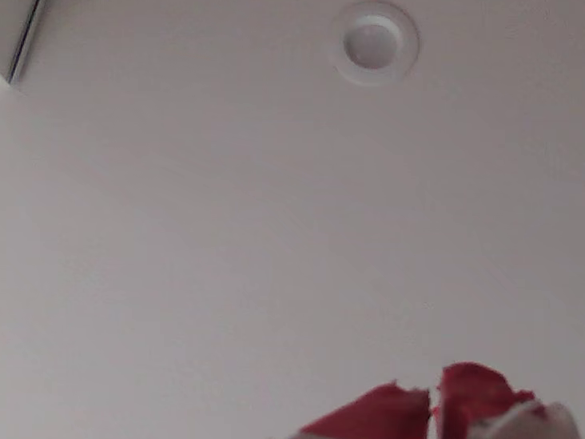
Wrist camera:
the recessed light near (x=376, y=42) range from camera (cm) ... 74.8
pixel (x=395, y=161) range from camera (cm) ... 72.6
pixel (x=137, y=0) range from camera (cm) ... 77.3
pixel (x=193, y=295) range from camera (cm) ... 71.8
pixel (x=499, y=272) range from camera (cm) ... 70.2
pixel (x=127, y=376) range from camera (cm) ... 71.0
